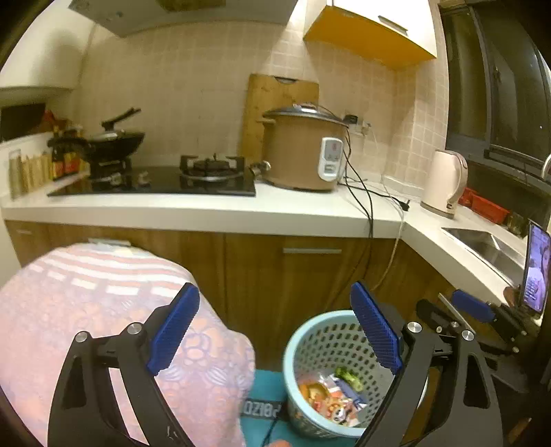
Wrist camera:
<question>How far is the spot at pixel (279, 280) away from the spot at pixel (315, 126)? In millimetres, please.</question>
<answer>412mm</answer>
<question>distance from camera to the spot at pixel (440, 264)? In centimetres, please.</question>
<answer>34.8cm</answer>
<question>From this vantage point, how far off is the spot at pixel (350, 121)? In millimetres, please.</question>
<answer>853mm</answer>
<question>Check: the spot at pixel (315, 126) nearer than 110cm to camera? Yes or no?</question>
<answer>yes</answer>
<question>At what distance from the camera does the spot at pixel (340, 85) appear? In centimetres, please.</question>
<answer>82.5cm</answer>
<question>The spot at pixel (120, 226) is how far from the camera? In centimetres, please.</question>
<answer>38.4cm</answer>
